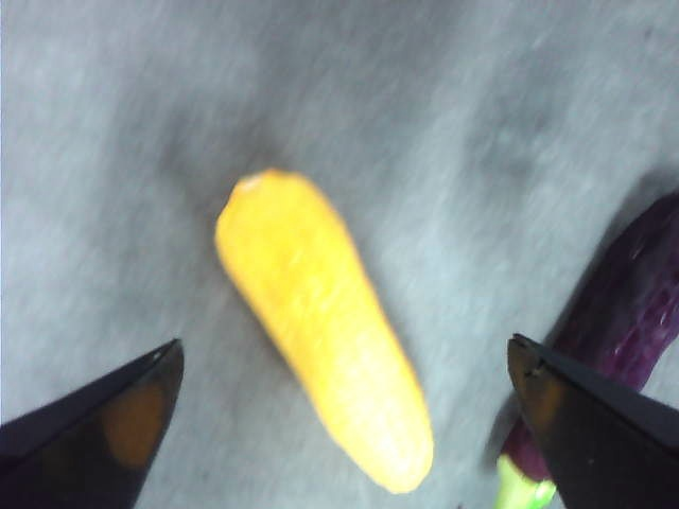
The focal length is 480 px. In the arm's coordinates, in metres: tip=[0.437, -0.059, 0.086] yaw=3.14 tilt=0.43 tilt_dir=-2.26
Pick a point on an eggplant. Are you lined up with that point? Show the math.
Eggplant: pixel (621, 323)
Going straight down, the gripper lands at: (319, 330)
Gap right in the picture: about 0.136 m
Gap up in the picture: about -0.007 m
Picture right, in the arm's axes = (cos(yaw), sin(yaw)) = (cos(3.14), sin(3.14)) = (-1.000, 0.002)
Picture up, in the arm's axes = (-sin(yaw), cos(yaw)) = (-0.002, -1.000)
Move = gap right * picture right + gap up * picture up = 0.136 * (-1.000, 0.002) + (-0.007) * (-0.002, -1.000) = (-0.136, 0.007) m
New position = tip + move = (0.437, -0.059) + (-0.136, 0.007) = (0.301, -0.052) m
Distance to move = sqrt((-0.136)^2 + 0.007^2) = 0.136 m
Lined up (within 0.02 m)? 0.136 >= 0.02, so no
